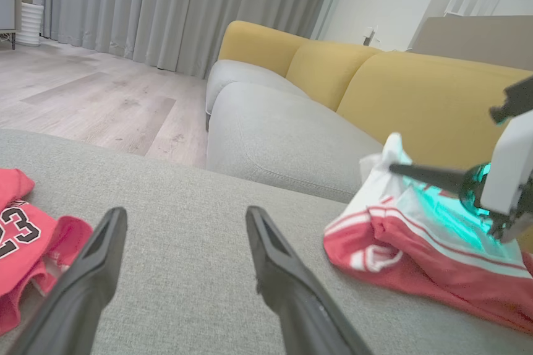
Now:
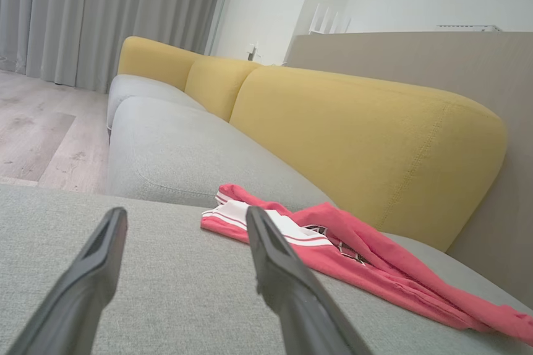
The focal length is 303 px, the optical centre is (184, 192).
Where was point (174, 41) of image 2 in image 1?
[279, 25]
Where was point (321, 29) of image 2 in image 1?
[461, 10]
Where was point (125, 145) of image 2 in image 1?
[232, 129]
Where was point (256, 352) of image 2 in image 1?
[395, 342]
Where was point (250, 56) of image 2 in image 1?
[366, 41]
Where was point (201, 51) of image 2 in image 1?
[308, 35]
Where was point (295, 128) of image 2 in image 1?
[420, 123]
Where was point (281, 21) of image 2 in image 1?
[410, 1]
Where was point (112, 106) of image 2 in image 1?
[213, 91]
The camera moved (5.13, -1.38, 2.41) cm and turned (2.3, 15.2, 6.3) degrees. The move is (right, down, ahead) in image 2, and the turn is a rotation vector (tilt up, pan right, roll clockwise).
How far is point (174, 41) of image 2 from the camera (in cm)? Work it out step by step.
Same point in image 1: (279, 25)
Lens distortion: small
With the camera's turn undone = (279, 25) rotated by (-2.3, -15.2, -6.3) degrees = (178, 42)
Disparity in x = 178 - 174 = 4 px, too small to triangulate
Estimated depth ≈ 337.1 cm
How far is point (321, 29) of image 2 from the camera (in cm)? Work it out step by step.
Same point in image 1: (461, 10)
Lens distortion: too large to triangulate
Estimated depth ≈ 172.9 cm
